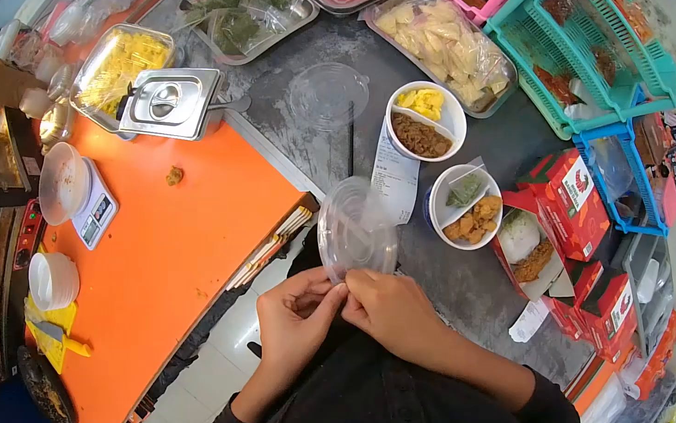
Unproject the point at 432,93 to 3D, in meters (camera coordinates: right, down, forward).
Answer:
(0.147, -0.190, 0.407)

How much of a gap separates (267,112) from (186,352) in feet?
3.880

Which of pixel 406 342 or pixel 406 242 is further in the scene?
pixel 406 242

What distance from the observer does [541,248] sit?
41.9 centimetres

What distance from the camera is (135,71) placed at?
408 mm

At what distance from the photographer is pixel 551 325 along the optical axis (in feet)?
1.574

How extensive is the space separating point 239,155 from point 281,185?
0.094m

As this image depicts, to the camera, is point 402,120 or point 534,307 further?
point 534,307

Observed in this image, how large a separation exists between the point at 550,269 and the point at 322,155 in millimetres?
507

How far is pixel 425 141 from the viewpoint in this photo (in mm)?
422

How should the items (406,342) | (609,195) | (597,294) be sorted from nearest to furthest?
(406,342) < (597,294) < (609,195)

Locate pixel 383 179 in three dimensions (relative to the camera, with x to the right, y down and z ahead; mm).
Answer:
(73, -52, 453)

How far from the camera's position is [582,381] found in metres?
0.472

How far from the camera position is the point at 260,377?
234mm

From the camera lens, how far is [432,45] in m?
0.414

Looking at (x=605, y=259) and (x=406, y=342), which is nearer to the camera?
(x=406, y=342)

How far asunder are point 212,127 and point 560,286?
719 millimetres

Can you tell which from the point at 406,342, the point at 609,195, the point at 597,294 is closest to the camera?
the point at 406,342

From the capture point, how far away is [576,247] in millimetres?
369

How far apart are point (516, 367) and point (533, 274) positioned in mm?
270

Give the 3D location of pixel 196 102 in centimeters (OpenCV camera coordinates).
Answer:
(-20.6, -16.5, 35.9)

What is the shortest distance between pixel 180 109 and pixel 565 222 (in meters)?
0.644

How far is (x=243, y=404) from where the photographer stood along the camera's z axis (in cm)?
23.0
